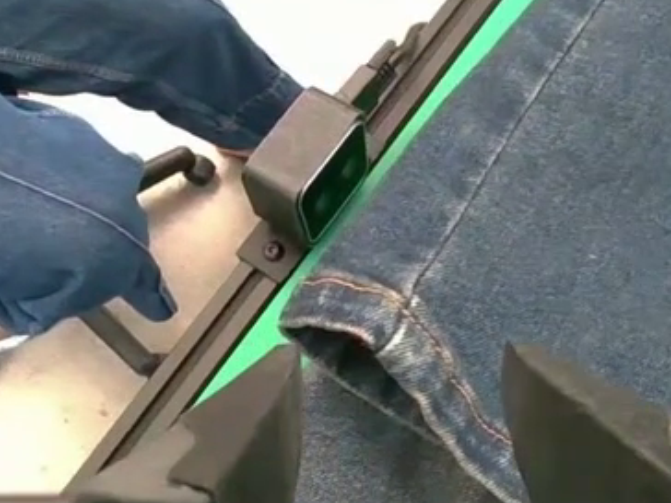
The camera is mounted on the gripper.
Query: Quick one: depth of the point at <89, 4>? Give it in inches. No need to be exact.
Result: 23 inches
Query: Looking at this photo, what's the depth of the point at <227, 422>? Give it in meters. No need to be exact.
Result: 0.07 meters
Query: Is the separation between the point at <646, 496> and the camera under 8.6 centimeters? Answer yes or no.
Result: yes
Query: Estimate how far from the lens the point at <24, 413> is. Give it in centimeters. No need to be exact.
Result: 106 centimeters
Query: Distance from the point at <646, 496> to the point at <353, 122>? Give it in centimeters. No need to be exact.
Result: 18 centimeters
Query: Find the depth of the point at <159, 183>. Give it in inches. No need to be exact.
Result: 47 inches
